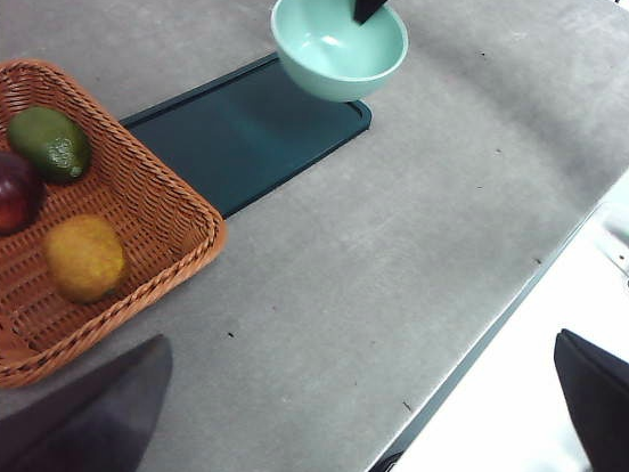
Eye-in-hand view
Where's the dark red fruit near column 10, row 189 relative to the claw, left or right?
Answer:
The dark red fruit near column 10, row 189? left.
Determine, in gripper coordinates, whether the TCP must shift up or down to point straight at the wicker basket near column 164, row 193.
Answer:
In gripper coordinates, pointing straight at the wicker basket near column 164, row 193 requires the gripper to move down.
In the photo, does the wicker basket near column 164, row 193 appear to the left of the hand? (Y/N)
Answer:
Y
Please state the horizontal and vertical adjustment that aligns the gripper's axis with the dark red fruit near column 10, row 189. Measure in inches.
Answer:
It's 11.1in to the left and 2.0in down in the gripper's frame.
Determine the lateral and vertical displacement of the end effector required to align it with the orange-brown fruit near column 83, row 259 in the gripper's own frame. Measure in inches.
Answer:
Move 8.4in to the left and 3.7in down.
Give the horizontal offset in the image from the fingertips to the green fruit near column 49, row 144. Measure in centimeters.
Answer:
Should be 27.2cm to the left.
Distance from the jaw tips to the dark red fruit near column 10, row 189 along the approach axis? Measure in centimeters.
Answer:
29.0cm along the approach axis.
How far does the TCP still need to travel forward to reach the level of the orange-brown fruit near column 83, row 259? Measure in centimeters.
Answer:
25.4cm more.
